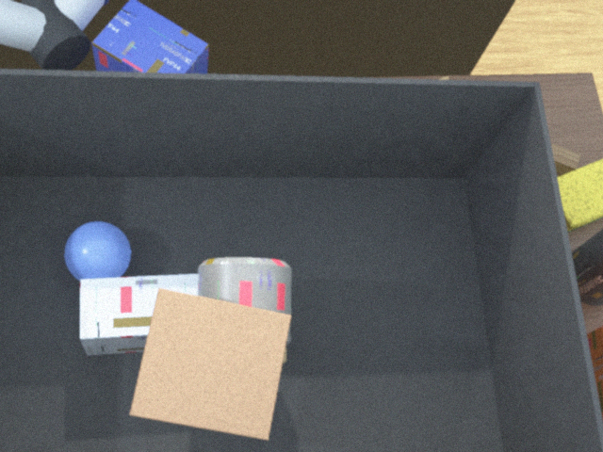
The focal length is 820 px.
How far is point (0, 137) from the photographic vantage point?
83.7 centimetres

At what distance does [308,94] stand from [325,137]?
9.6 centimetres

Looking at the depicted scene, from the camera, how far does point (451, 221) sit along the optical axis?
97.9 cm

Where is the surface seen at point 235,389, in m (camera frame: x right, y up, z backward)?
(-0.056, -0.139, -0.694)

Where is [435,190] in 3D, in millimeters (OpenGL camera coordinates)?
(163, 43, -991)

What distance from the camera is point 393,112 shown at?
835 millimetres

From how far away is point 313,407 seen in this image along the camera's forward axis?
0.88 meters

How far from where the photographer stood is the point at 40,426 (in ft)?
2.73

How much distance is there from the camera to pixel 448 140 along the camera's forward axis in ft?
2.96

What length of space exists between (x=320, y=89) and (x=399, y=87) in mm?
77

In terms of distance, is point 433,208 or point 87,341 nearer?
point 87,341

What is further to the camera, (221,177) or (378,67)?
(378,67)

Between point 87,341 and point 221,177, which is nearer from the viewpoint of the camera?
point 87,341

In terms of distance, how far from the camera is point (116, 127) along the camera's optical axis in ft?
2.73

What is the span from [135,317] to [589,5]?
5.520 ft

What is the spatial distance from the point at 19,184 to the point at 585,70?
1.52m

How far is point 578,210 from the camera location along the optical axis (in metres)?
0.98
